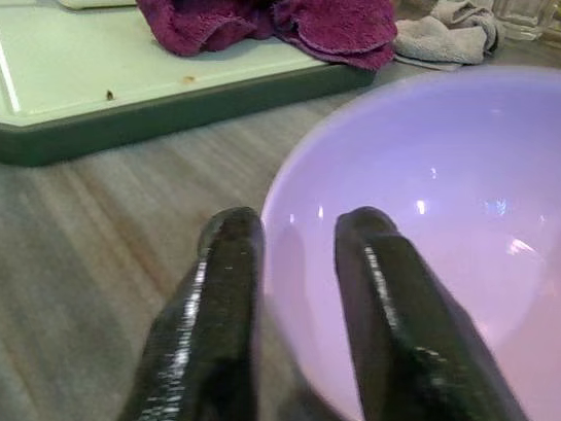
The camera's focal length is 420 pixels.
Is the surface at (90, 250) at less than 0.4 m from the camera? (yes/no) Yes.
What depth does the camera see the surface at (100, 388) at? Roughly 0.145 m.
how far away is the surface at (109, 405) from the camera in this shot Roughly 0.140 m.
Give the 3D distance separating the surface at (100, 388) and the surface at (109, 405). Roughly 0.008 m.
How far from the camera would you say the surface at (514, 255) is? Roughly 0.157 m.
Which is closer to the camera if you compare the surface at (433, 186) and the surface at (322, 53)? The surface at (433, 186).
Can you measure the surface at (433, 186) to the surface at (322, 53)? Roughly 0.185 m.
Tell me the distance from the viewpoint to the surface at (503, 150). Roughly 0.155 m.
